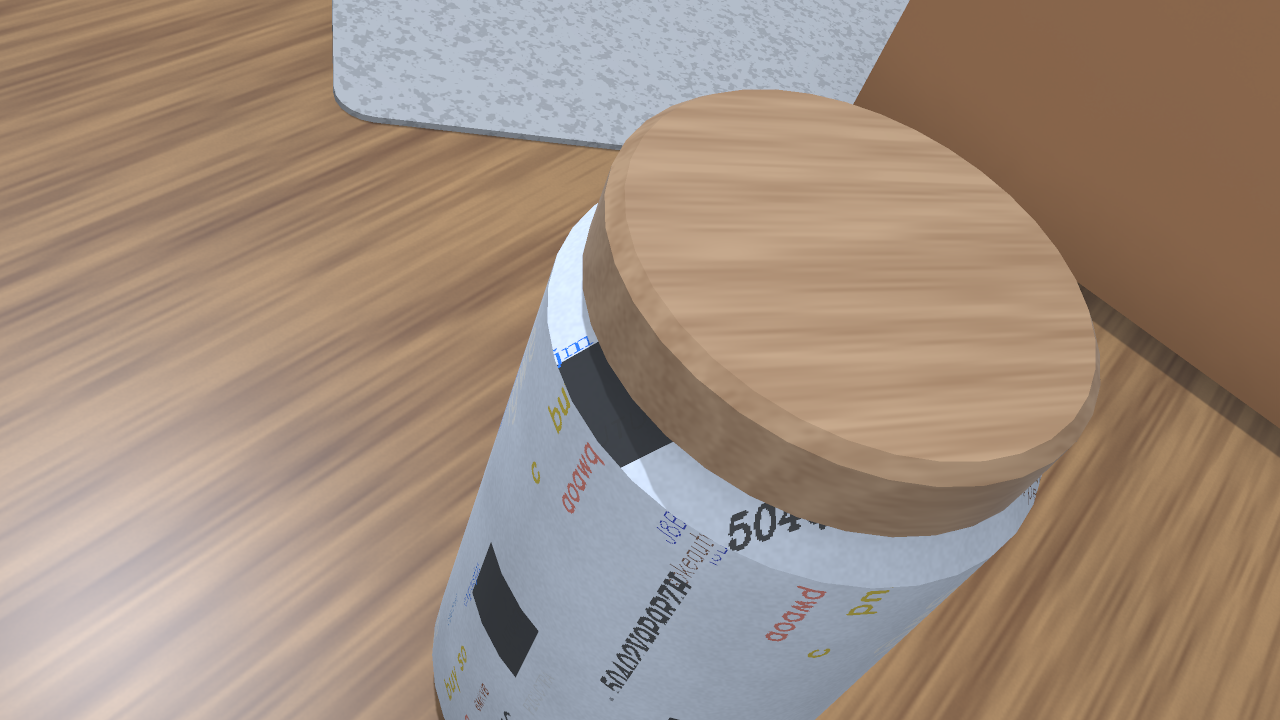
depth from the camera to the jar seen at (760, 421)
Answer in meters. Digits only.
0.115
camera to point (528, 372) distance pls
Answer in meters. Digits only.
0.149
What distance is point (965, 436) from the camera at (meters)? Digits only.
0.120
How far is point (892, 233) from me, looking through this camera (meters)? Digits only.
0.140
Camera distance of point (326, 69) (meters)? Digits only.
0.331
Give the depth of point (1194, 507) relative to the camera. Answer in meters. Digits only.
0.320
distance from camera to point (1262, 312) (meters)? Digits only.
0.340
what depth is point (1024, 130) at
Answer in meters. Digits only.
0.360
